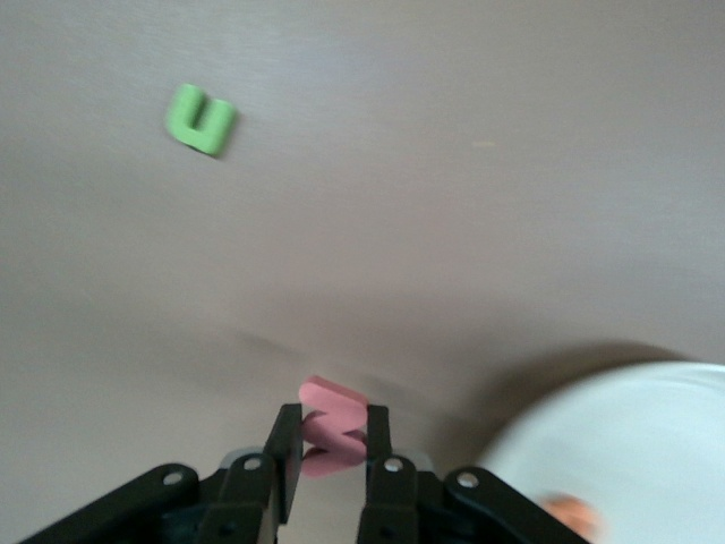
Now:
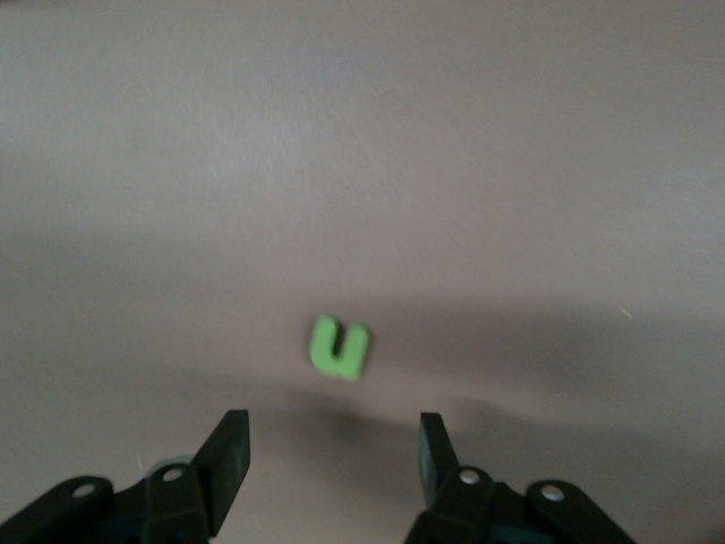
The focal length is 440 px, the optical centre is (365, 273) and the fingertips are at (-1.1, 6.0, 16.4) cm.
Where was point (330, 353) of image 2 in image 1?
[188, 124]
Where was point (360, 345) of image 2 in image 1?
[223, 120]
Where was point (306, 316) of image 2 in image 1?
[171, 83]
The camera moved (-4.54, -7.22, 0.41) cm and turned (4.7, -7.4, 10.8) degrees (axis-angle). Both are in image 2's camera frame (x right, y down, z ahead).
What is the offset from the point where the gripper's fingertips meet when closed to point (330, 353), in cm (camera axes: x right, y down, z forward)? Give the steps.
In image 1: (188, 124)
Lens distortion: small
Without the rotation = (188, 124) rotated by (-4.7, 7.4, -10.8) degrees = (234, 197)
Parallax in y = 197 - 353 = -156 px
Pixels from centre = 197 - 273 = -76 px
Depth = (focal length * move down - pixels from centre * move ahead) / parallax = (440 * (-7.22) - (-76) * 0.41) / (-156) = (-3176.8 - (-31.16)) / (-156) = -3145.64 / (-156) = 20.2 cm
Right of the camera = (x - centre x) * depth / focal length = (330 - 365) * 20.2 / 440 = -1.6 cm
Down from the camera = (y - centre y) * depth / focal length = (353 - 273) * 20.2 / 440 = 3.7 cm
From the fingertips = (right, down, depth) - fingertips = (-1.6, 3.7, 20.2) - (-1.1, 6.0, 16.4) = (-0.5, -2.3, 3.8) cm
Between the fingers? no
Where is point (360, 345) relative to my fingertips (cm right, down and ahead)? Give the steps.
In image 1: (223, 120)
Lens distortion: small
Without the rotation = (223, 120) rotated by (-4.7, 7.4, -10.8) degrees = (265, 186)
Parallax in y = 186 - 345 = -159 px
Pixels from centre = 186 - 273 = -87 px
Depth = (focal length * move down - pixels from centre * move ahead) / parallax = (440 * (-7.22) - (-87) * 0.41) / (-159) = (-3176.8 - (-35.67)) / (-159) = -3141.13 / (-159) = 19.8 cm
Right of the camera = (x - centre x) * depth / focal length = (360 - 365) * 19.8 / 440 = -0.2 cm
Down from the camera = (y - centre y) * depth / focal length = (345 - 273) * 19.8 / 440 = 3.2 cm
From the fingertips = (right, down, depth) - fingertips = (-0.2, 3.2, 19.8) - (-1.1, 6.0, 16.4) = (0.9, -2.8, 3.4) cm
Between the fingers? no
